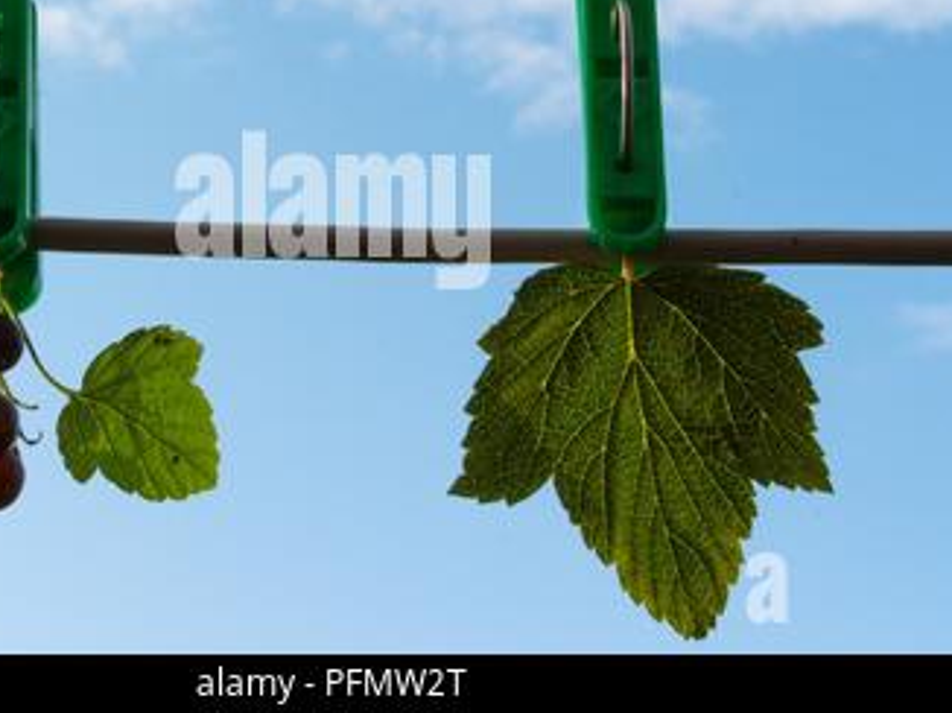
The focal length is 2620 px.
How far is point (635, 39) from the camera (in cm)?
46.9
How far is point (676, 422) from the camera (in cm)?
51.7
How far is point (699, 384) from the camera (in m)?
0.517
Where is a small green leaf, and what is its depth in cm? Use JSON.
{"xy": [649, 419], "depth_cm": 51.8}
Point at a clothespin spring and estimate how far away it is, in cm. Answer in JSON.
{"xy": [623, 77], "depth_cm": 45.3}
